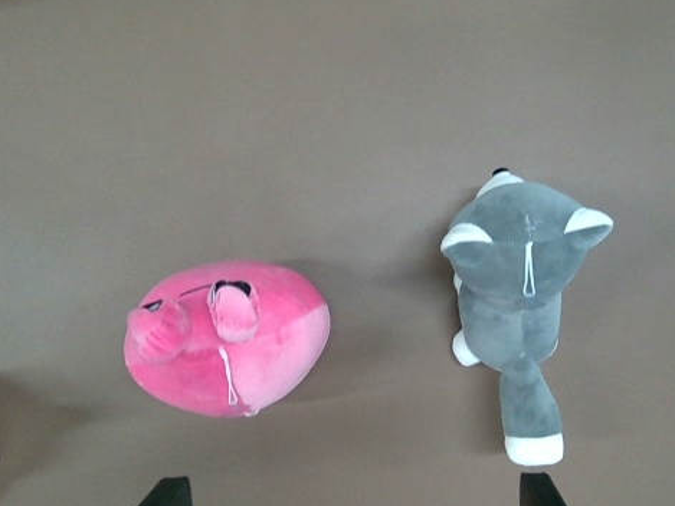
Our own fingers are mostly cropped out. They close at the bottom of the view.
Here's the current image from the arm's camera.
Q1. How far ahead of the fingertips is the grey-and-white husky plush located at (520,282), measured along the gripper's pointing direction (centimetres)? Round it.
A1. 31cm.

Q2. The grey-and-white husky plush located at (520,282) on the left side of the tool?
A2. No.

